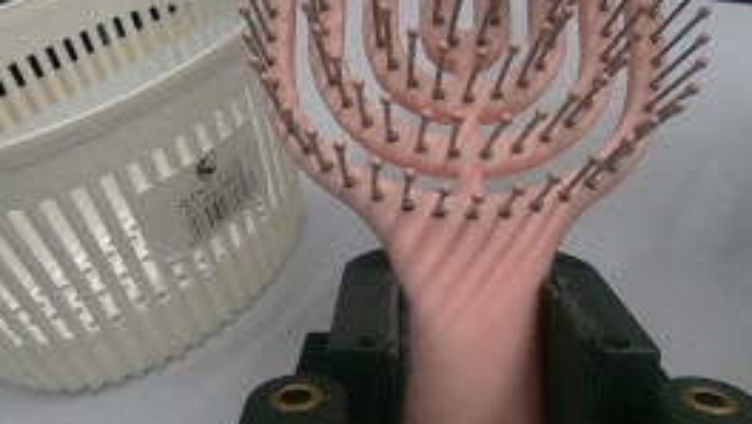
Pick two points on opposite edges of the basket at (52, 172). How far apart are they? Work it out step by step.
True span ≈ 14.6 cm
Edge pixels: (3, 6), (102, 383)
Span in pixels = √((102 - 3)² + (383 - 6)²) = 390 px
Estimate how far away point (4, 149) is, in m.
0.152
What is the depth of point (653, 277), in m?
0.246
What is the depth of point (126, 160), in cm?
17.2
